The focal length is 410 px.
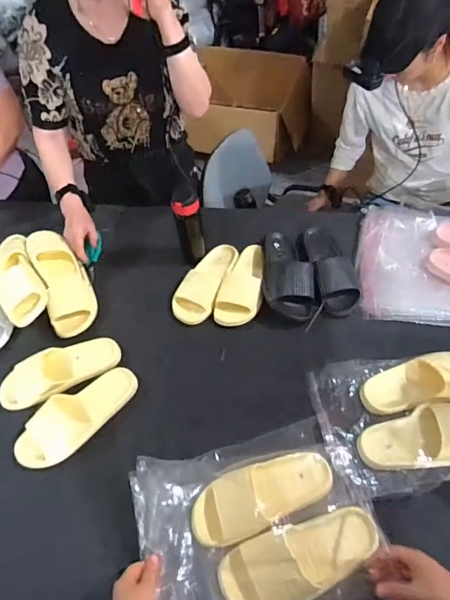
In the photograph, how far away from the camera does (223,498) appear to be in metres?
0.691

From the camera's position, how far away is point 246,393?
854 millimetres

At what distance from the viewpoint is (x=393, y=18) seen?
2.908 feet

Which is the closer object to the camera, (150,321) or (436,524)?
(436,524)

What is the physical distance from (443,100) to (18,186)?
4.158ft

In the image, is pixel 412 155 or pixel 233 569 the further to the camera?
pixel 412 155

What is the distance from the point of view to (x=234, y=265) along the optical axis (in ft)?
3.313

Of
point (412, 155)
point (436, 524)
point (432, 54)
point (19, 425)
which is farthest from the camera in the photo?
point (412, 155)

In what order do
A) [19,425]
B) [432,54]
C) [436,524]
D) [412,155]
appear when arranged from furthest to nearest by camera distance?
[412,155]
[432,54]
[19,425]
[436,524]

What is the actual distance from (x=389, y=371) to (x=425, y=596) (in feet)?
1.274

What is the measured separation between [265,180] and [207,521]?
1199 mm

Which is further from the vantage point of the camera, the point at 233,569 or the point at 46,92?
the point at 46,92

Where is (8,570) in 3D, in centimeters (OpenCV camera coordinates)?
(-38.8, 48.6, 76.0)

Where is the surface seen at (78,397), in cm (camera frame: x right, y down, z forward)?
(-28.5, 19.0, 81.8)

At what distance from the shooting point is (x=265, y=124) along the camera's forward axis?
6.765ft

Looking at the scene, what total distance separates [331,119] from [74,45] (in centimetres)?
164.1

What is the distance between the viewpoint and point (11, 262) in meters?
1.030

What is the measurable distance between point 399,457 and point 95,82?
1059 mm

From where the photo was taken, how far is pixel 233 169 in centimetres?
139.2

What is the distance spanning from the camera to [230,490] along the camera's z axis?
27.17 inches

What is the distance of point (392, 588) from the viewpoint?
1.821 feet

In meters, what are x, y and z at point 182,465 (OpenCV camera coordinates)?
(-0.074, 0.296, 0.739)

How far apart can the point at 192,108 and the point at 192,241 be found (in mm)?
370
